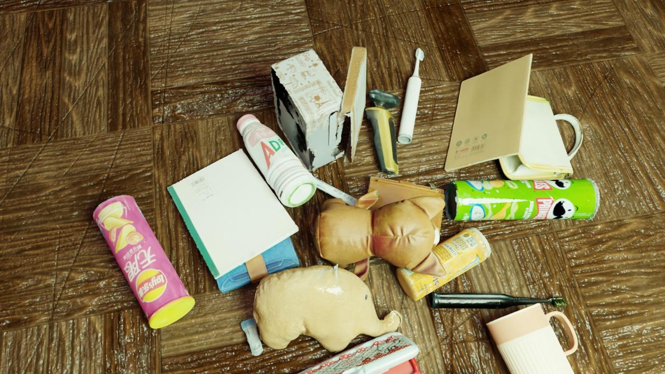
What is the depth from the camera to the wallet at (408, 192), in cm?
81.0
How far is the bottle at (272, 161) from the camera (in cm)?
82.5
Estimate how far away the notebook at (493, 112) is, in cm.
84.5
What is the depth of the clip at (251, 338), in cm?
72.2
